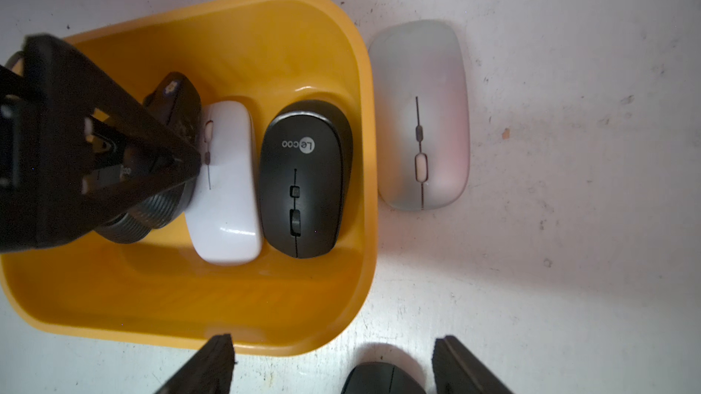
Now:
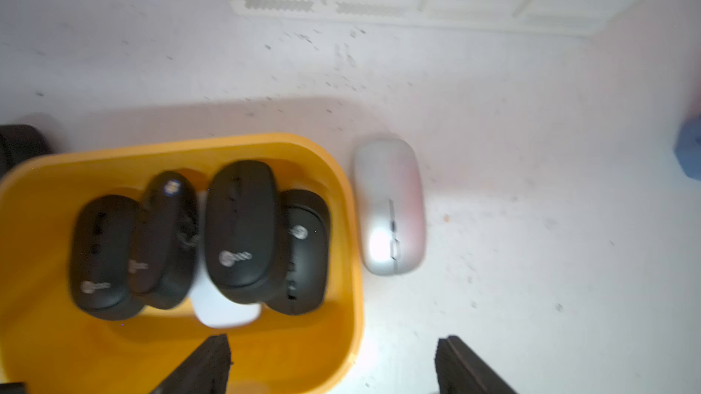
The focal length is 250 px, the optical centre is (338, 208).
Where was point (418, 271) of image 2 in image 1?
[455, 207]
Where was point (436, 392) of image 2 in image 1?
hidden
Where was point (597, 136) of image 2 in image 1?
out of view
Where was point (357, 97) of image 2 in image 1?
out of view
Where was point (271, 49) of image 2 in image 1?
out of view
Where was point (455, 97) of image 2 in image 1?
out of view
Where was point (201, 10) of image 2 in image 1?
out of view
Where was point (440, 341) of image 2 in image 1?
on the gripper
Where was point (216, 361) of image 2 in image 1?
on the gripper
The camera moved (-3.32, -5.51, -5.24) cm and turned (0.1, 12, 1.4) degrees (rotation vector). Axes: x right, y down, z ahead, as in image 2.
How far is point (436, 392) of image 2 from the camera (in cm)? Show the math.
In image 1: hidden, so can't triangulate
Estimated depth ~ 22.9 cm
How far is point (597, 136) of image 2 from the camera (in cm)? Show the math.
In image 1: out of view, so can't triangulate
Estimated depth ~ 23.2 cm
